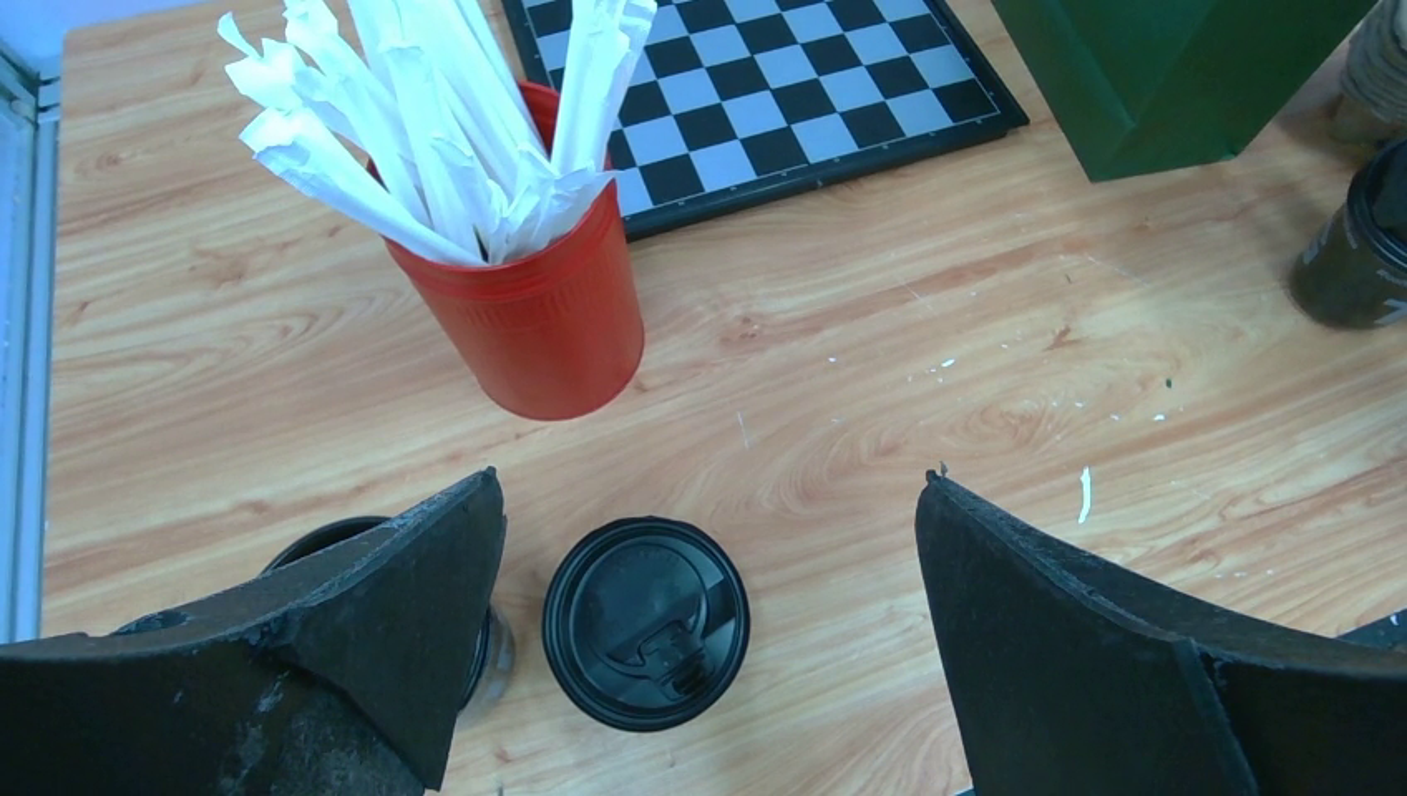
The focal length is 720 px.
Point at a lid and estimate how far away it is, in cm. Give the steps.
Location: (647, 622)
Edge pixels: (646, 518), (646, 730)
Apparent size = 730 - 518 = 212 px
Physical size: about 9.1 cm
Depth = focal length * physical size / apparent size = 720 * 9.1 / 212 = 30.9 cm
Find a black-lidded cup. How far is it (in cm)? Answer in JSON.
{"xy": [1351, 266], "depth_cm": 40.0}
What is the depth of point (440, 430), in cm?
41.9
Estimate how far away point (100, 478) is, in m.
0.407
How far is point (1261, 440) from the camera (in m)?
0.414
